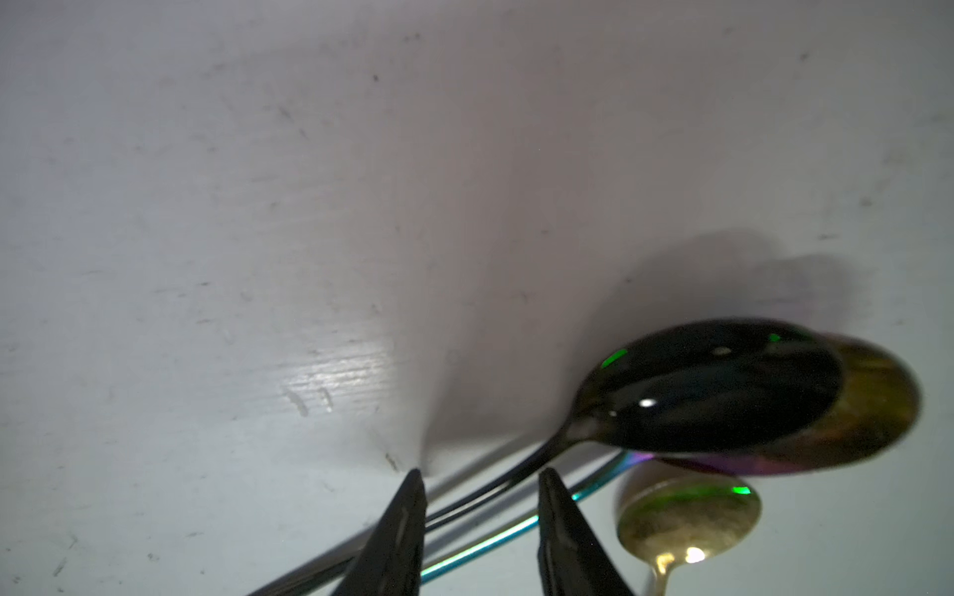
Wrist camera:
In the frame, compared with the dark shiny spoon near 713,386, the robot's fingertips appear lower.
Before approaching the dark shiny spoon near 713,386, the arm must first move 5 cm to the right and 4 cm up.
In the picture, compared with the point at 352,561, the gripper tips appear higher.
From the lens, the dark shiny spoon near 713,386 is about 7 cm away.
